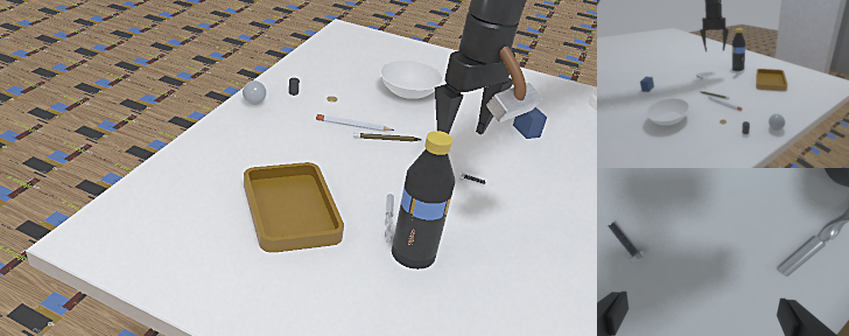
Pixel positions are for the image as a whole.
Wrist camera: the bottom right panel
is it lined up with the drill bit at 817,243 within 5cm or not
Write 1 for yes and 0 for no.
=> 0
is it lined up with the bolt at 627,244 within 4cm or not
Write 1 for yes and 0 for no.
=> 0
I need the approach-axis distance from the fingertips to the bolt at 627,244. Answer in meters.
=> 0.101m
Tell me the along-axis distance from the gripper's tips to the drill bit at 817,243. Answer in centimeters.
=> 10.0cm
